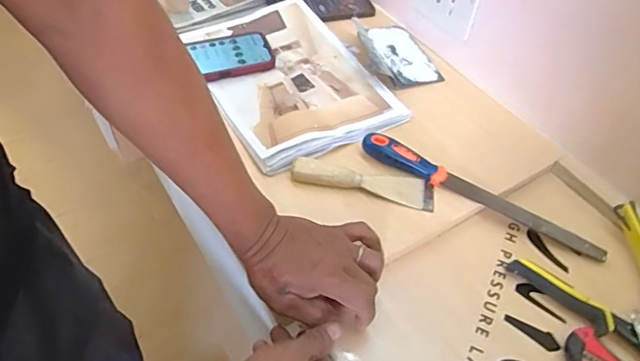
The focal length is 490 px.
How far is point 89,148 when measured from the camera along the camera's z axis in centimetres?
170.3

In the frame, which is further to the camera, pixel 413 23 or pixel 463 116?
pixel 413 23

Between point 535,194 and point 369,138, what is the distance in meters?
0.224

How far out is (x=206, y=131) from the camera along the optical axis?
39.4 centimetres

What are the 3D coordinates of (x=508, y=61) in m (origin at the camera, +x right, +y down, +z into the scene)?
(0.265, -0.167, 0.694)

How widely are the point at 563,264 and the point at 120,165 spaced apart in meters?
1.516

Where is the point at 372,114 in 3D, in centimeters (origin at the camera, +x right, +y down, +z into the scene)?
(6.8, -8.6, 63.8)

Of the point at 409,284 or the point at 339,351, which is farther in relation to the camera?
the point at 409,284

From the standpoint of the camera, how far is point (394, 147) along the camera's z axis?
584 mm

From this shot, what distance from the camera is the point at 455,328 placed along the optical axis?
19.22 inches

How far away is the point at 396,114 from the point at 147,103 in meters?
0.364

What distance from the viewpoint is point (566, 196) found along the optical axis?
0.608m

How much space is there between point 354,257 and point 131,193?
137.6cm

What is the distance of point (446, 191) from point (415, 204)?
0.044 metres

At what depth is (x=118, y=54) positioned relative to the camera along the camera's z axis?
0.335m

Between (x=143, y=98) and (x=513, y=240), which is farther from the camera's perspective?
(x=513, y=240)

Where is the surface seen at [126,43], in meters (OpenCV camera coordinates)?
(-0.131, -0.093, 0.334)

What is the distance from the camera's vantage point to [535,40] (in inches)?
25.89

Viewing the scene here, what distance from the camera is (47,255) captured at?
522mm

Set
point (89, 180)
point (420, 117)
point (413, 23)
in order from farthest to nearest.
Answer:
point (89, 180) → point (413, 23) → point (420, 117)

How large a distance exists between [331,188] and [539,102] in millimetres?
335

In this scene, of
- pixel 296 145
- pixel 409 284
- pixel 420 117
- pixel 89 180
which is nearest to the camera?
pixel 409 284

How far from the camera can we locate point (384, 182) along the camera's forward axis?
0.573 m
